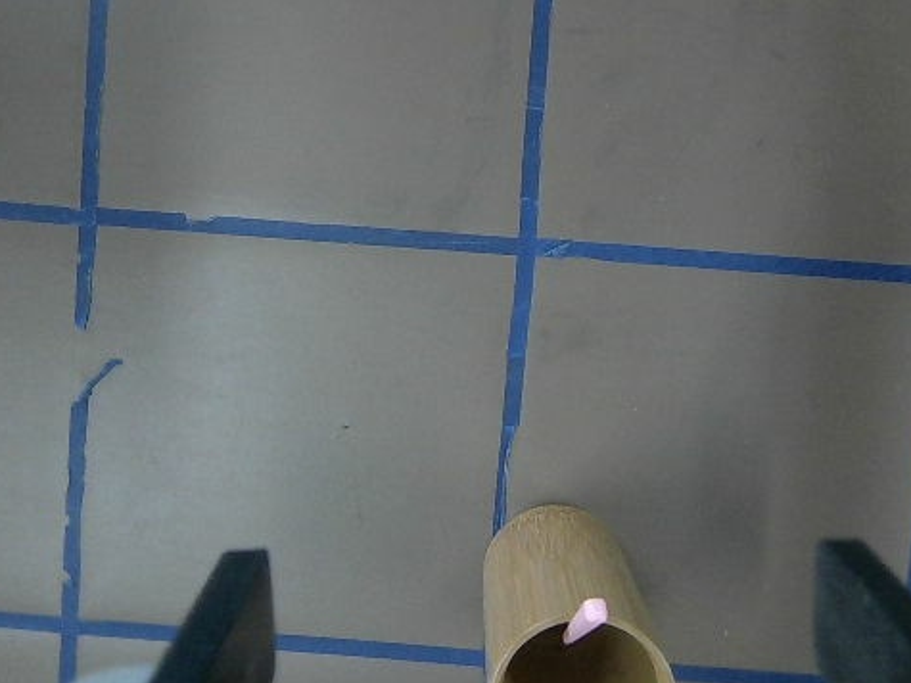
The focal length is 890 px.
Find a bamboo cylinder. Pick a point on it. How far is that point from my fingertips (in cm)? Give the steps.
Where the fingertips would meet: at (539, 569), depth ≈ 16.0 cm
Bamboo cylinder: at (555, 559), depth ≈ 43.6 cm
Forward = object depth − fingertip depth = 43.6 − 16.0 = 27.6 cm
Right of the fingertips ≈ 2.7 cm
Down from the fingertips ≈ 9.9 cm
Distance = √(forward² + right² + down²) = √(27.6² + 2.7² + 9.9²) = 29.4 cm
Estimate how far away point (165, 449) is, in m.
0.507
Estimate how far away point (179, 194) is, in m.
0.497
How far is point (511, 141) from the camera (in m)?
0.492
